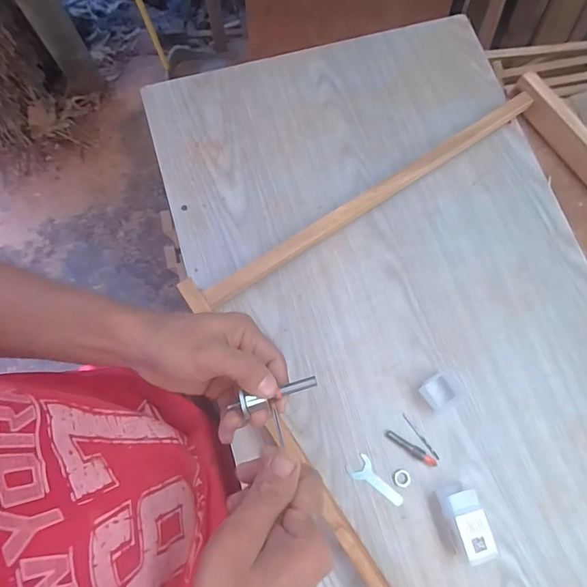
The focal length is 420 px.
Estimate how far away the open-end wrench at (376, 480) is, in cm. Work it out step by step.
Opposite edges: (361, 457), (403, 500)
True size across the view ≈ 6.5 cm
Apparent size = sqrt((403 - 361)^2 + (500 - 457)^2) = 60 px
Depth = focal length * true size / apparent size = 420 * 6.5 / 60 = 45.5 cm
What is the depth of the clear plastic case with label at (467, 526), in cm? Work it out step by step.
Opposite edges: (448, 487), (482, 563)
True size across the view ≈ 8.6 cm
Apparent size = sqrt((482 - 448)^2 + (563 - 487)^2) = 83 px
Depth = focal length * true size / apparent size = 420 * 8.6 / 83 = 43.5 cm
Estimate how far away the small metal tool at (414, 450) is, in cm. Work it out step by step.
Opposite edges: (384, 431), (437, 464)
True size across the view ≈ 6.8 cm
Apparent size = sqrt((437 - 384)^2 + (464 - 431)^2) = 62 px
Depth = focal length * true size / apparent size = 420 * 6.8 / 62 = 46.1 cm
